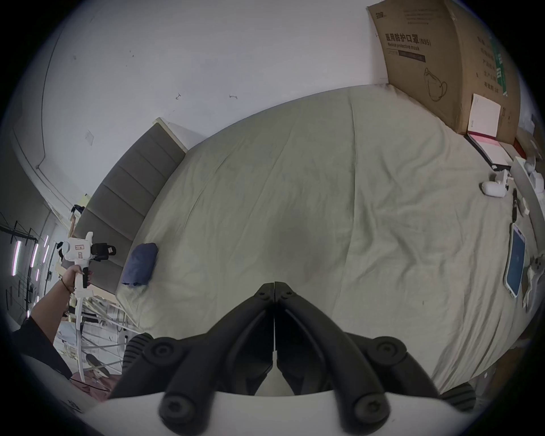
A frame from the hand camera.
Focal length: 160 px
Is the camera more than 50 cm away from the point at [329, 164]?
Nope
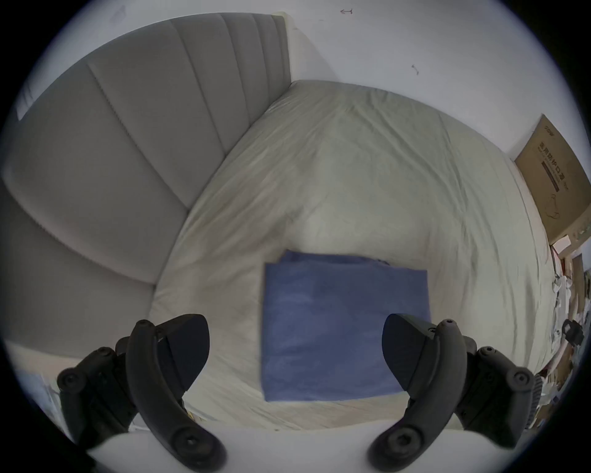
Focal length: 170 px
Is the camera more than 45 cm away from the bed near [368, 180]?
Nope
